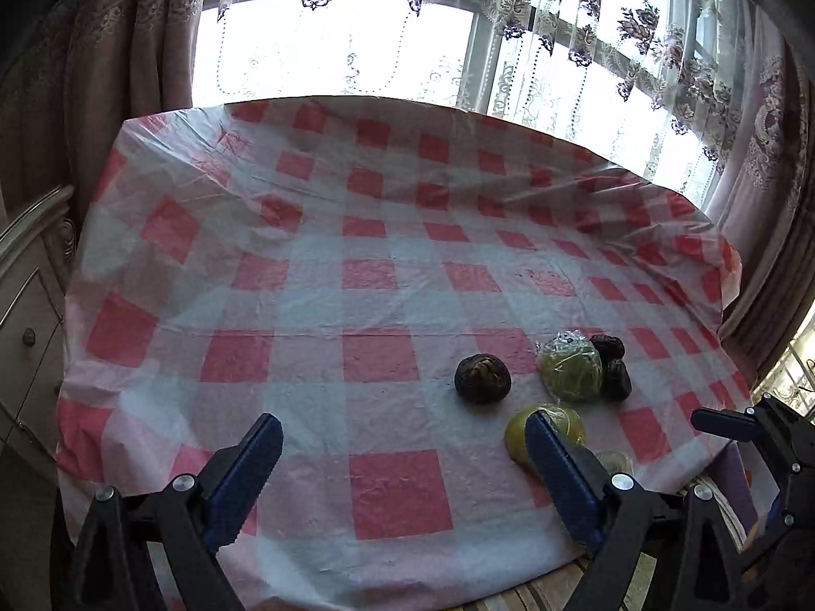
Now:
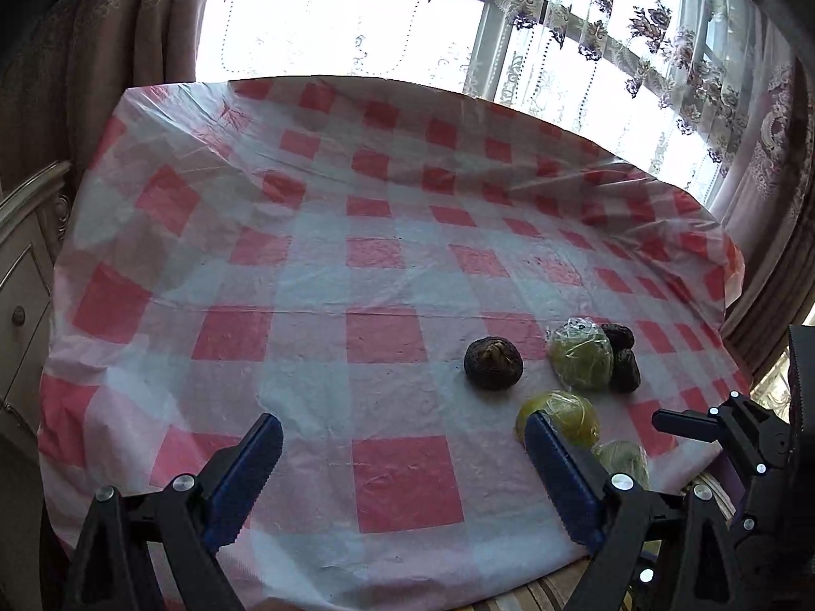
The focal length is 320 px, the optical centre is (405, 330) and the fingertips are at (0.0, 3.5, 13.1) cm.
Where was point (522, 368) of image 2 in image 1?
[510, 383]
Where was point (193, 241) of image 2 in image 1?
[195, 268]
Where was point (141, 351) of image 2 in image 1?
[150, 375]
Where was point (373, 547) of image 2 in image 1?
[368, 552]
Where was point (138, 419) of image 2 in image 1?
[150, 438]
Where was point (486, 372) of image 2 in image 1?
[474, 388]
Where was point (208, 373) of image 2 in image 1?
[214, 394]
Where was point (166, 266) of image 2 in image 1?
[171, 294]
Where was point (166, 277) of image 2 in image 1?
[171, 304]
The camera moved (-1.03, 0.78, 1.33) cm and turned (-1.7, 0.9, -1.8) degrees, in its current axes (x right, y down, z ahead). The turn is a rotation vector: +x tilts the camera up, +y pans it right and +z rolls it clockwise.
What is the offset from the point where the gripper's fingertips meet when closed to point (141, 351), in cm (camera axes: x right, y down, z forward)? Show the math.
Same point in image 1: (150, 375)
Lens distortion: too large to triangulate
Depth ≈ 17.2 cm
Right of the camera ≈ -19.1 cm
Down from the camera ≈ 1.6 cm
From the fingertips = (right, down, depth) - fingertips = (-19.1, 1.6, 17.2) - (0.0, 3.5, 13.1) = (-19.1, -1.9, 4.1) cm
If I closed now, would that point be between the fingertips? no
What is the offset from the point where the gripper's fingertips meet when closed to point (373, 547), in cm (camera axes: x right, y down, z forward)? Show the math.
Same point in image 1: (368, 552)
Lens distortion: too large to triangulate
Depth ≈ 13.2 cm
Right of the camera ≈ -1.6 cm
Down from the camera ≈ 10.8 cm
From the fingertips = (right, down, depth) - fingertips = (-1.6, 10.8, 13.2) - (0.0, 3.5, 13.1) = (-1.6, 7.3, 0.1) cm
If I closed now, would that point be between the fingertips? no
